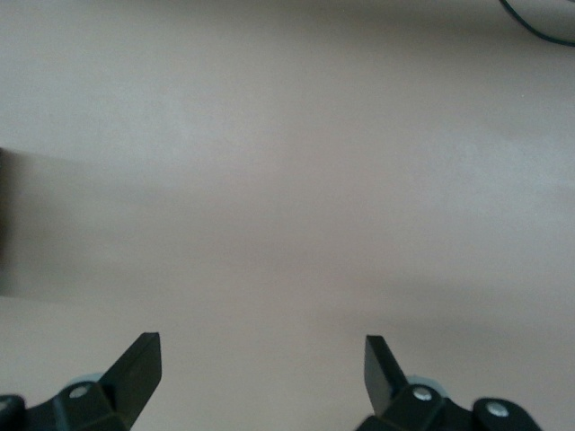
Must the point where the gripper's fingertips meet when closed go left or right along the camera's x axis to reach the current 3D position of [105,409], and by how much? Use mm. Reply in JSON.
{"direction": "left", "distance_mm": 43}

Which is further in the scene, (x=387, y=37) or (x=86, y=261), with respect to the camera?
(x=86, y=261)

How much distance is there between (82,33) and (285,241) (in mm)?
479

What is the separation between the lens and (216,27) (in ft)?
1.831

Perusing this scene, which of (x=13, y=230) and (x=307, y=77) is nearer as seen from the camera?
(x=307, y=77)

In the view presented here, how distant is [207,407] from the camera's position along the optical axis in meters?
0.619

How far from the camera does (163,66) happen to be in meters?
0.567

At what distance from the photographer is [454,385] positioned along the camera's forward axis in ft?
1.963

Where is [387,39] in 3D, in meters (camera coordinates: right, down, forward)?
(0.156, -0.283, 0.551)

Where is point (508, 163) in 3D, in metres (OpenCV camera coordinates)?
(0.355, -0.086, 0.561)

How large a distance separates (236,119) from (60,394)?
51.2 centimetres

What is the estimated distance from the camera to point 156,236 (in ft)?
1.946

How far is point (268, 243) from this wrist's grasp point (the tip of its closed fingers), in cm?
42.5

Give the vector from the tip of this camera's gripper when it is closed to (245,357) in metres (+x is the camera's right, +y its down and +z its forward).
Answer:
(-0.066, 0.187, 0.444)

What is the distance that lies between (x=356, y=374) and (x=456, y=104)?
1.587 ft

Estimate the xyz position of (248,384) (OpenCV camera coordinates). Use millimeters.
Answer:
(-73, 297, 612)

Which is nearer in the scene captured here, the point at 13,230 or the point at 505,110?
the point at 505,110

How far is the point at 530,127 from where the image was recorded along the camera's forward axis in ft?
1.820

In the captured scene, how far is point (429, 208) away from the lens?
573mm

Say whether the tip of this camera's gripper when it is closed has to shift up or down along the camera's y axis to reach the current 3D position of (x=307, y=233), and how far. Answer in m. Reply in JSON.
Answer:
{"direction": "up", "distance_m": 0.033}

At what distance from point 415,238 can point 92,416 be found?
550 mm

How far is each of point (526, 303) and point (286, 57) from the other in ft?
1.880

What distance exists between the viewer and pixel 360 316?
23.35 inches

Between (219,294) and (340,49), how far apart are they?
1.484ft

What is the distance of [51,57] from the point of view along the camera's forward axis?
1.876ft
